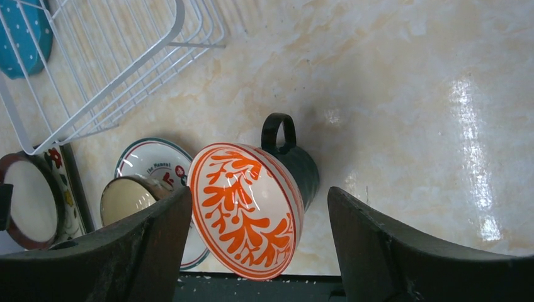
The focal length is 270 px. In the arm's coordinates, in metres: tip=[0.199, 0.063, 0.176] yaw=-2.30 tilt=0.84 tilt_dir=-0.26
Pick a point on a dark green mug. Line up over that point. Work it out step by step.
Dark green mug: pixel (291, 155)
Spot straight below the gripper: (287, 175)
Error right in the image ~ -0.032 m
Error up in the image ~ -0.002 m
Image right, in the arm's axes = (cos(yaw), sin(yaw)) = (cos(-2.30), sin(-2.30)) = (-0.666, -0.746)
Image up, in the arm's axes = (-sin(yaw), cos(yaw)) = (0.746, -0.666)
Move = error right * image right + error up * image up = -0.032 * (-0.666, -0.746) + (-0.002) * (0.746, -0.666) = (0.020, 0.025) m
Goal = tip + move = (0.199, 0.063) + (0.020, 0.025) = (0.219, 0.088) m
Length of the move = sqrt(0.020**2 + 0.025**2) = 0.032 m
Lined up already (within 0.02 m)? 0.032 >= 0.02, so no
